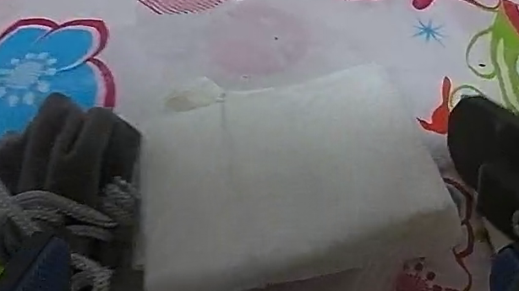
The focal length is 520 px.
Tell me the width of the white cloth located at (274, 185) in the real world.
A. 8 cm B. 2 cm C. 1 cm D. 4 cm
A
